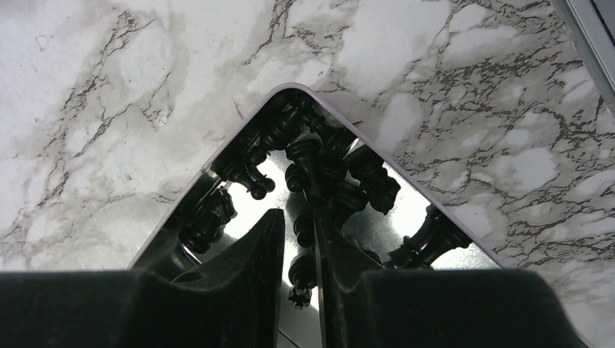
**Question:** How far is the surface at column 424, row 185 from where the picture was taken, in cm? No need to be exact.
**Answer:** 16

**Question:** Under 20 cm from the camera, the surface at column 473, row 227?
**Answer:** yes

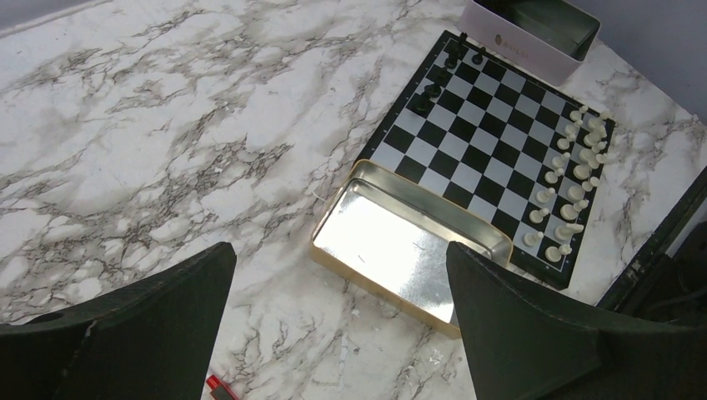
**Question:** How far is the surface at column 616, row 142 from where the picture was taken, in cm? No need to be exact.
**Answer:** 53

**Question:** Under 20 cm from the camera, the surface at column 247, row 95?
**Answer:** no

